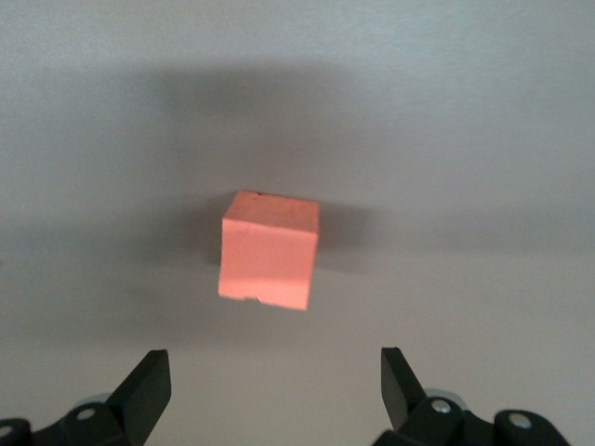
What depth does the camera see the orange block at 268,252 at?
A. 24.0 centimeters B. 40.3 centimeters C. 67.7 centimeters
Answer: A.
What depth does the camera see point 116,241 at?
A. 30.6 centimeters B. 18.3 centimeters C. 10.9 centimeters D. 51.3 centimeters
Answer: A.
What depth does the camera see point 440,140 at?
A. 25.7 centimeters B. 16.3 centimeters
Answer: A.
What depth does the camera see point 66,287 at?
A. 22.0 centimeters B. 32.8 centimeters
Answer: B.
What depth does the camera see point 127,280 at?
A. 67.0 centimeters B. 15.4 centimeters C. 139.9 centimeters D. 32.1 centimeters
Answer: D.
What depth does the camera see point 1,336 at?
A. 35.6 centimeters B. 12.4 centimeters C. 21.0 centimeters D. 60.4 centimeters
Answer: A.
